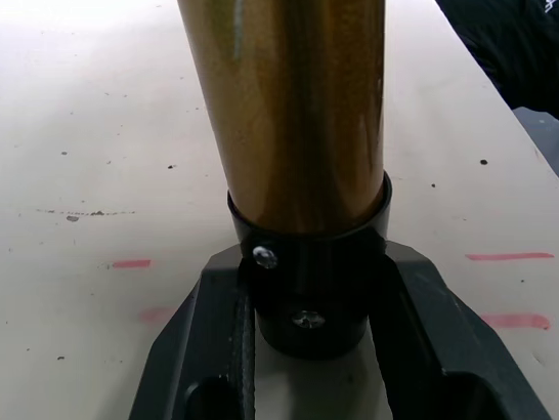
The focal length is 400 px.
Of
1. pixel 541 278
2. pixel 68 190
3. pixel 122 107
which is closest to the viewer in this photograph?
pixel 541 278

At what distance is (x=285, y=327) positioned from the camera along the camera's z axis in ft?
0.279

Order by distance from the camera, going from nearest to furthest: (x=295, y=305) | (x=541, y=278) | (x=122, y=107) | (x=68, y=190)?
(x=295, y=305), (x=541, y=278), (x=68, y=190), (x=122, y=107)

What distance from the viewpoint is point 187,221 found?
12.3 centimetres

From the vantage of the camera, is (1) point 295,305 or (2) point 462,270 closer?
(1) point 295,305

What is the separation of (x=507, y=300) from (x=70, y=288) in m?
0.116

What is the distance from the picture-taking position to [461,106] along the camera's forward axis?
0.170 meters

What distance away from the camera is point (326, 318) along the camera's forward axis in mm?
81

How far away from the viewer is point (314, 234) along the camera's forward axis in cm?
6.8

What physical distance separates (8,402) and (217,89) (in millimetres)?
85

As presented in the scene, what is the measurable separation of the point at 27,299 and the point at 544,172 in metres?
0.168

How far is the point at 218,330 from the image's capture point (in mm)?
63

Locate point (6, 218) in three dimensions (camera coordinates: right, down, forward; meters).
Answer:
(-0.088, 0.003, 0.126)

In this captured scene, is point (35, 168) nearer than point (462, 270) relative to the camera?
No

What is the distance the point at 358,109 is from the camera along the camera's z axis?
5.9 cm

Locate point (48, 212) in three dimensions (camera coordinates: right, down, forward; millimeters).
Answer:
(-75, 1, 128)

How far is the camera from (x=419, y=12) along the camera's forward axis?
24.1 cm

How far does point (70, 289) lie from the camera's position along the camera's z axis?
0.107 m

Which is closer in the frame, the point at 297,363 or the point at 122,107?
the point at 297,363

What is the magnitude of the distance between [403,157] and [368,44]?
0.097m

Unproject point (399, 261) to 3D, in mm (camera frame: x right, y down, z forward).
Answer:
(22, 10, 76)

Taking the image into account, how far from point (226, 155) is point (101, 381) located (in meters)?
0.062

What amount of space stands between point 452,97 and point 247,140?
0.144 metres
